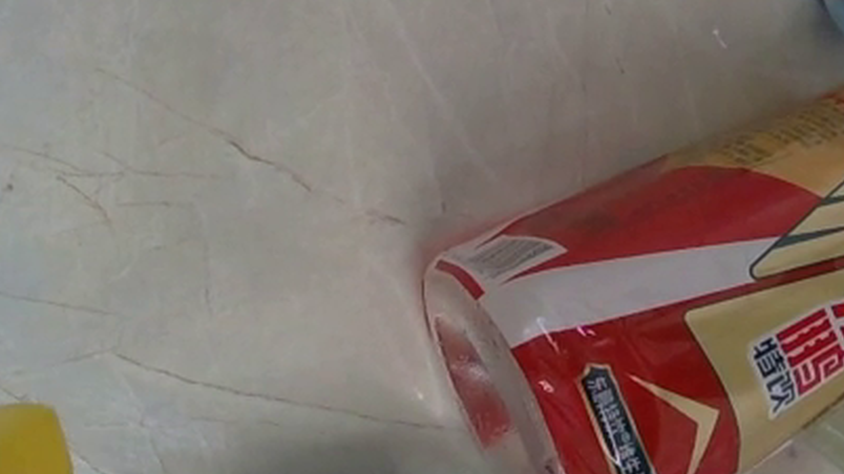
Q1. Would tapping the red-and-gold bottle at (716, 300) from the right move it closer to the middle of the image?
A1. yes

Q2. Seen from the wrist camera, if a straight sideways move brings the gripper against the red-and-gold bottle at (716, 300), which side of the red-and-gold bottle at (716, 300), left or right, gets touched?
A2. left

